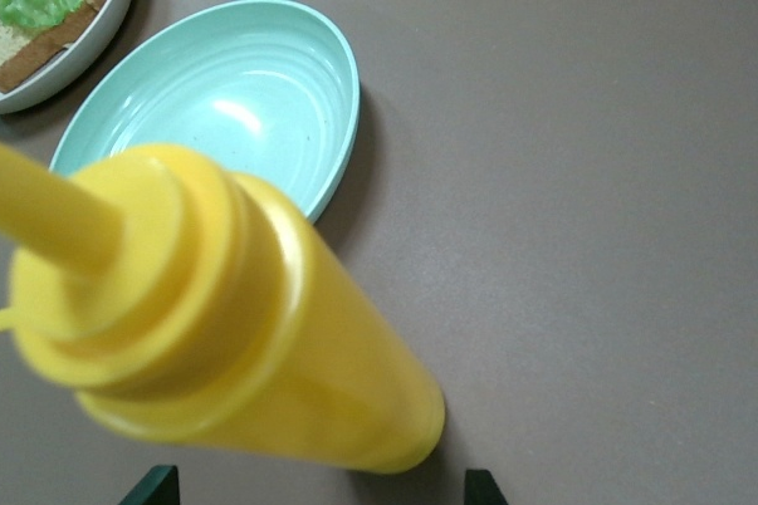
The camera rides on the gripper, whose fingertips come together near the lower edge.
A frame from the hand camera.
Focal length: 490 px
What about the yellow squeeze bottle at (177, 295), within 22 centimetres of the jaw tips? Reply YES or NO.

YES

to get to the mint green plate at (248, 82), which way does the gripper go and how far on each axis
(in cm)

5.4 left, 17.7 up, 15.0 forward

